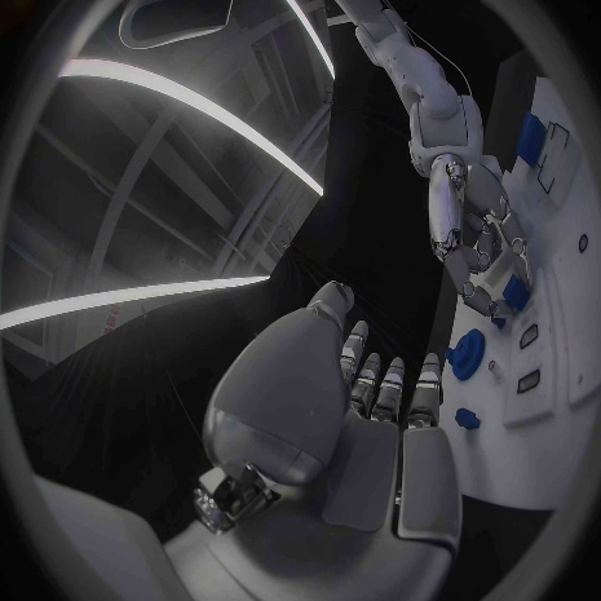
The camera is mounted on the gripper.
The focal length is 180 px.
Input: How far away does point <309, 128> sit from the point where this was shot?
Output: around 2.439 m
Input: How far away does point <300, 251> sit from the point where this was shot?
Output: around 1.518 m
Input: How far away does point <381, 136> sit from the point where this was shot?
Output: around 1.020 m
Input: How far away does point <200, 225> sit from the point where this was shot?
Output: around 2.099 m
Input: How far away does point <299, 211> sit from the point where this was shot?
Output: around 3.105 m
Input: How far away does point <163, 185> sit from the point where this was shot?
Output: around 1.533 m
